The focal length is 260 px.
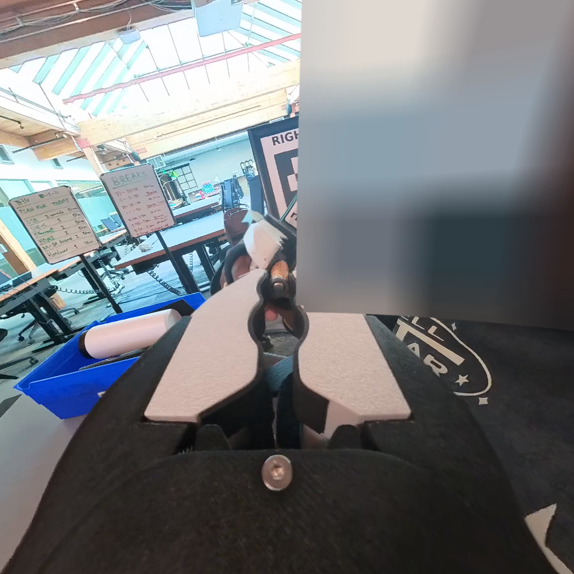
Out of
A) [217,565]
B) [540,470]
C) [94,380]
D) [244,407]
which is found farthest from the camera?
[94,380]

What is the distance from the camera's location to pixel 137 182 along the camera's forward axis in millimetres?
1317

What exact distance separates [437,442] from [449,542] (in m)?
0.02

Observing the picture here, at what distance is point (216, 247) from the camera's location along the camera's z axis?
3.49 meters

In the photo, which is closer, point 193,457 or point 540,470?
point 193,457

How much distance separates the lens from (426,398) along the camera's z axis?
2.66 inches

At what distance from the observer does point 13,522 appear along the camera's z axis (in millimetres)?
321

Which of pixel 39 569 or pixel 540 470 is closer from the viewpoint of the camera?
pixel 39 569

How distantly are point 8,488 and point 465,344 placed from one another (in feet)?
2.09

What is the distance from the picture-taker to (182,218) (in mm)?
2784

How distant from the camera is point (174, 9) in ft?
10.00

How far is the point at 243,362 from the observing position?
0.08 m

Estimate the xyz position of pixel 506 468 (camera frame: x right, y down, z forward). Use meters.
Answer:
(0.147, 0.122, 0.178)

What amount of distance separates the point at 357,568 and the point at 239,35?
22.171 ft

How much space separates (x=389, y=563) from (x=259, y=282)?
0.301ft

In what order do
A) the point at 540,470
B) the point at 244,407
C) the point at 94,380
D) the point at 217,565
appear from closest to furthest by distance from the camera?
the point at 217,565
the point at 244,407
the point at 540,470
the point at 94,380

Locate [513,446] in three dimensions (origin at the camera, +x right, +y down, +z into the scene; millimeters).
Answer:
(152, 107, 179)

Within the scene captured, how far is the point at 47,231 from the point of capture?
1.24m

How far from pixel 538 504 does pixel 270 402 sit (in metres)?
0.23

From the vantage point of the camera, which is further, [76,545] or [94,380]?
[94,380]

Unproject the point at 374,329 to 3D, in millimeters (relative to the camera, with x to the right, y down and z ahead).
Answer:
(29, 14, 89)

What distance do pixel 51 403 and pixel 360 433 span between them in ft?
1.99

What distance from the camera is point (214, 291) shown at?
257mm
